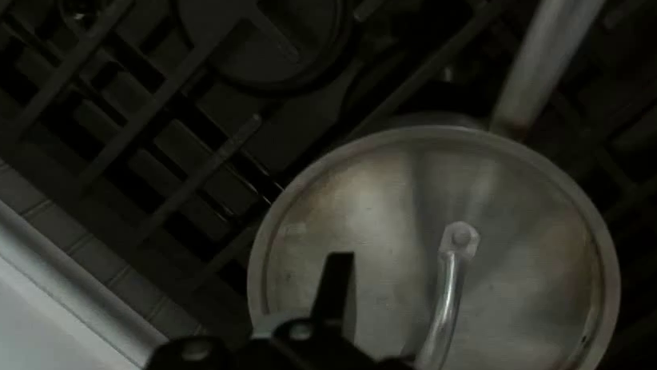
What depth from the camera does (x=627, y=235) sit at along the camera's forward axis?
15.40 inches

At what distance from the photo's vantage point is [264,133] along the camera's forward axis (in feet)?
1.42

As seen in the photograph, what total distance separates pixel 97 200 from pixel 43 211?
0.337 ft

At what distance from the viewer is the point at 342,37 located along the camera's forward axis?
393 mm

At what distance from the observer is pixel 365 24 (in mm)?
388

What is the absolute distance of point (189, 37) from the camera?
0.42 m

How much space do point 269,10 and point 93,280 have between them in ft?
0.94

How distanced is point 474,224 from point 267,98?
19.2 centimetres

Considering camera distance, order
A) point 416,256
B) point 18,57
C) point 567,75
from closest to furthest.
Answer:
point 416,256
point 567,75
point 18,57

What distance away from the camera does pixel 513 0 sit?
35.7cm

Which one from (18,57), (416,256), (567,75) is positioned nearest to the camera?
(416,256)

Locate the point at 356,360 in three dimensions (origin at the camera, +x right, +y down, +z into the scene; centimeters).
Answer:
(0.5, 3.2, 10.5)

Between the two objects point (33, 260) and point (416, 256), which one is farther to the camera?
point (33, 260)

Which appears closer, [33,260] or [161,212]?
[161,212]

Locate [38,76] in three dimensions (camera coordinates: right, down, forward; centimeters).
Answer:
(-20.2, -7.6, 44.6)

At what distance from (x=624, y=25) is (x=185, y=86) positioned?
0.30 meters

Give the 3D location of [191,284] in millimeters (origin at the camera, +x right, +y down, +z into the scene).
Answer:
(-100, 74, 448)

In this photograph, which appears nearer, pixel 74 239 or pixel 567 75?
pixel 567 75

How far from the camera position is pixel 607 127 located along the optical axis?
14.48 inches

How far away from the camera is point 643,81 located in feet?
1.19

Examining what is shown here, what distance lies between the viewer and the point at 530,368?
11.64 inches

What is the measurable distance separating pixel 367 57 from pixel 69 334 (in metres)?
0.34

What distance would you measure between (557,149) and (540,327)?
0.456 feet
